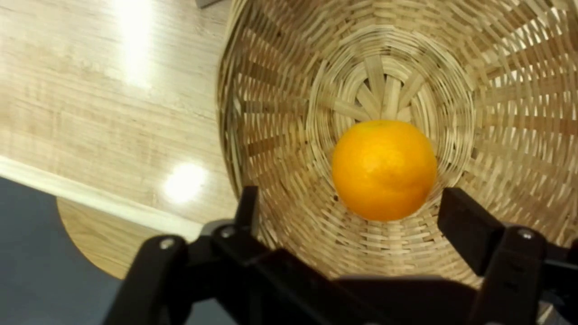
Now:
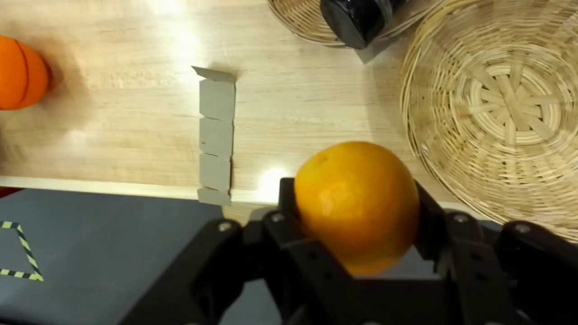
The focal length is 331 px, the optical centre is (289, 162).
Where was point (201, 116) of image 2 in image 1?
out of view
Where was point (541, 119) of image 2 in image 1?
hidden
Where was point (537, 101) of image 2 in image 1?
hidden
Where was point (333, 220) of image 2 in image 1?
moved
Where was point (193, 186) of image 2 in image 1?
out of view
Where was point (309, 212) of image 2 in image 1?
moved
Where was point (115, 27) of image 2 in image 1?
out of view
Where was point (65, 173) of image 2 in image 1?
out of view
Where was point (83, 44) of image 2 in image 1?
out of view
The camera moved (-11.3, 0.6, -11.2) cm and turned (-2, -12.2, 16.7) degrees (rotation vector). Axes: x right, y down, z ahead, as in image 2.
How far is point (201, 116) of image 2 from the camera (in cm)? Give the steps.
Match in image 1: out of view, so can't triangulate
Depth: about 39.9 cm
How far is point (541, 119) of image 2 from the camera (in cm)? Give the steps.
Match in image 1: hidden, so can't triangulate
Depth: about 30.2 cm
